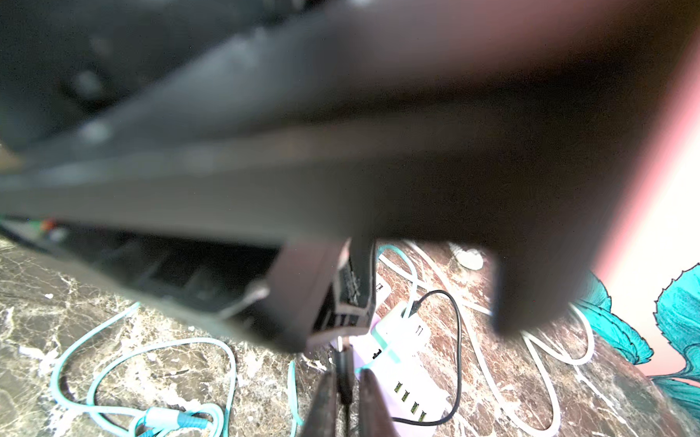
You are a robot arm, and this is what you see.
Seen from the camera, which is farther off, the surface at (235, 410) or the surface at (447, 320)?
surface at (447, 320)
Which is at less depth: the surface at (549, 425) or the surface at (395, 382)?
surface at (395, 382)
Can you see whether the surface at (491, 388) or the surface at (426, 257) is farther from the camera?
surface at (426, 257)
